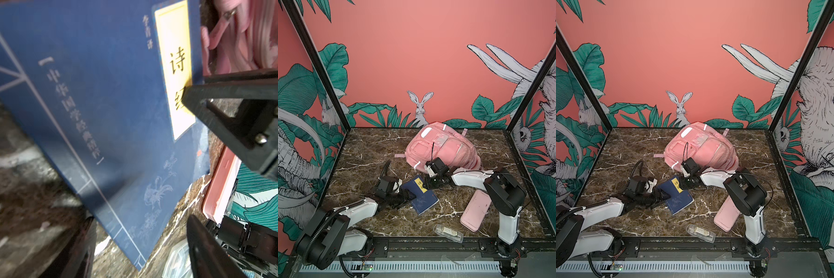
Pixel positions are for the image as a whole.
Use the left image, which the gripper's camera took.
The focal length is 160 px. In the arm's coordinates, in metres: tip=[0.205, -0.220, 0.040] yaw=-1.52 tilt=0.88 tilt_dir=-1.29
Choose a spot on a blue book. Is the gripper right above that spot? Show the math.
Blue book: at (91, 108)
Going straight down, the gripper lands at: (117, 208)
Offset right in the image ≈ -0.015 m
Offset up in the image ≈ 0.066 m
Image right, in the arm's axes = (cos(yaw), sin(yaw)) = (cos(-1.52), sin(-1.52)) = (0.051, -0.999)
Image up, in the arm's axes = (-sin(yaw), cos(yaw)) = (0.999, 0.051)
Move = offset right · image right + offset up · image up = -0.015 · (0.051, -0.999) + 0.066 · (0.999, 0.051) = (0.065, 0.018) m
Target = tip + move = (0.205, -0.220) + (0.065, 0.018) = (0.270, -0.202) m
Length of the move = √(0.065² + 0.018²) = 0.067 m
Lined up (within 0.02 m)? 0.067 ≥ 0.02, so no
